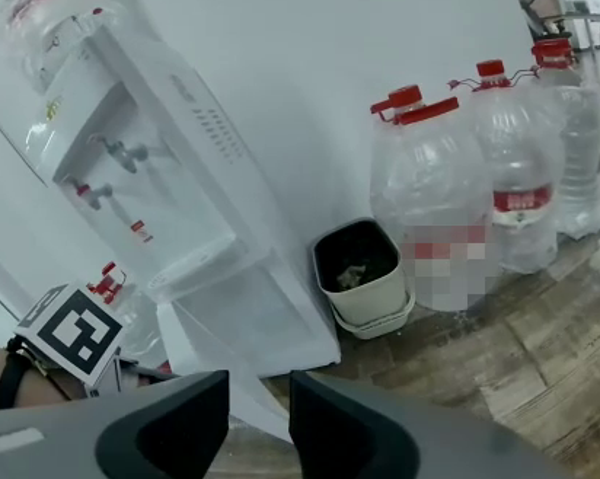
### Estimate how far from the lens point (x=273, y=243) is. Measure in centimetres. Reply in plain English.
Point (x=273, y=243) appears at a camera distance of 39.5 centimetres.

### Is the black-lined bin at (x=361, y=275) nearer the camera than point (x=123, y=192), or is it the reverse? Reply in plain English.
Between the black-lined bin at (x=361, y=275) and point (x=123, y=192), the one closer to the camera is point (x=123, y=192).

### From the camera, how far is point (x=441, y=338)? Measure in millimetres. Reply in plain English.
Point (x=441, y=338) has a depth from the camera of 477 millimetres.

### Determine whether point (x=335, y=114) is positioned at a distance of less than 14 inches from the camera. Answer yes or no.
No

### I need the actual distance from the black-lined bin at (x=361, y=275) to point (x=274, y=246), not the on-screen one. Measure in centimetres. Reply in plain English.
The black-lined bin at (x=361, y=275) and point (x=274, y=246) sit about 26.8 centimetres from each other.

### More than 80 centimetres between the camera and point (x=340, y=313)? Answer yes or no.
No

